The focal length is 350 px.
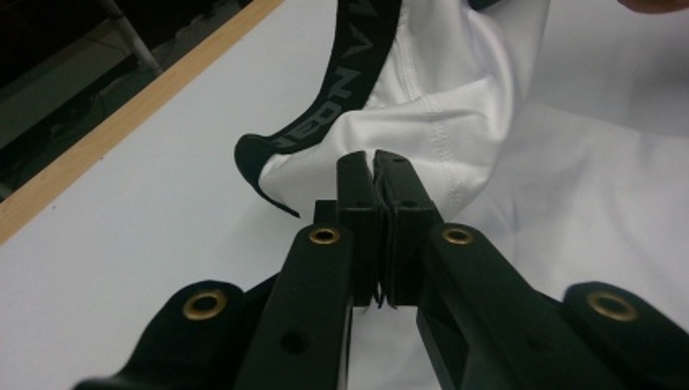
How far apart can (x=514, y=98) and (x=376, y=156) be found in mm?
57

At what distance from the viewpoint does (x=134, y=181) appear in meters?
0.284

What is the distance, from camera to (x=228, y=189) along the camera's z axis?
0.254m

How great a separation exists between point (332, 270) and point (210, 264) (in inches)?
6.82

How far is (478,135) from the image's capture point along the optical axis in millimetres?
116

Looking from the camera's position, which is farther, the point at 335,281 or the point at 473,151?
the point at 473,151

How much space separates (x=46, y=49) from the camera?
1.378 metres

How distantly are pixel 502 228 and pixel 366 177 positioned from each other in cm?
12.6

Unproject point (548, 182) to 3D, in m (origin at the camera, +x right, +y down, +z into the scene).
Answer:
(0.116, -0.007, 0.200)

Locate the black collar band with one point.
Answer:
(342, 90)

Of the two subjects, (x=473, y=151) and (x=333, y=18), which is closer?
(x=473, y=151)

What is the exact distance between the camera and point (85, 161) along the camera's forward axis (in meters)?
0.351

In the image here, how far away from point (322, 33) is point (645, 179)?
310 millimetres

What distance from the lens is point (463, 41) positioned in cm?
12.4

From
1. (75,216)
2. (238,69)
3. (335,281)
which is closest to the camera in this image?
(335,281)

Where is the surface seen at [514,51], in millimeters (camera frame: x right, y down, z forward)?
(65, -55, 134)

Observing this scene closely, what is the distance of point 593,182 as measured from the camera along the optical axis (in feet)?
0.635

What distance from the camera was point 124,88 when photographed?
1.763 metres
